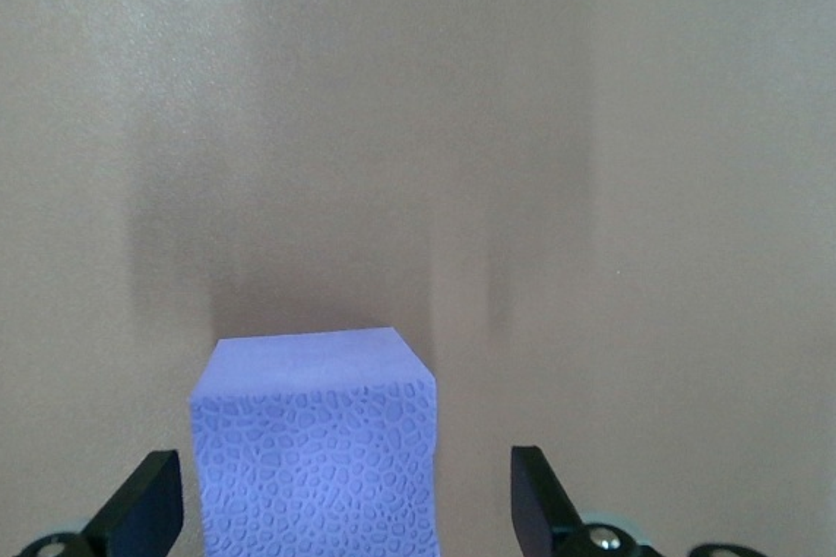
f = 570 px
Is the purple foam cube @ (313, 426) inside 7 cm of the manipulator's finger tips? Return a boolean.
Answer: True
